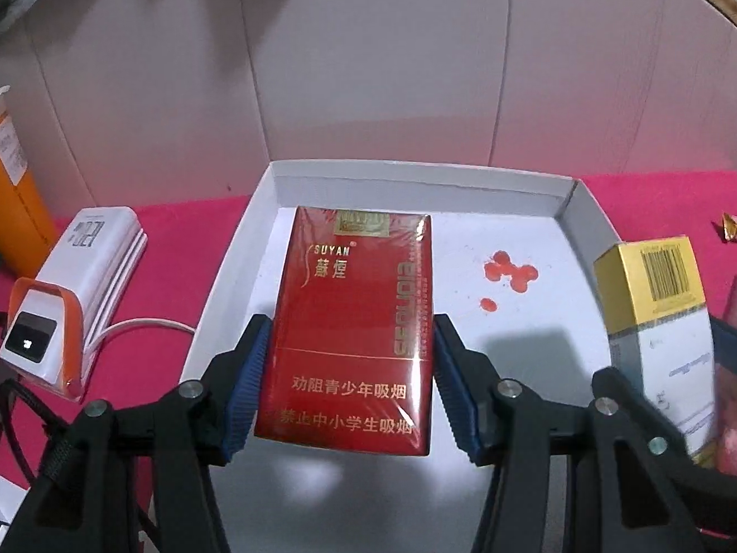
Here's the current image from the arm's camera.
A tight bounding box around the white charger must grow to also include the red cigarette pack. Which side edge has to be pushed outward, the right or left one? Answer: Right
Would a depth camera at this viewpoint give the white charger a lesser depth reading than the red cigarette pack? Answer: No
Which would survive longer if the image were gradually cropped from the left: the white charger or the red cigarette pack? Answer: The red cigarette pack
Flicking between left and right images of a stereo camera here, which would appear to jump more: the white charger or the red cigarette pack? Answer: The red cigarette pack
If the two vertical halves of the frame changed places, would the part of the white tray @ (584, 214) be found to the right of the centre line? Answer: No
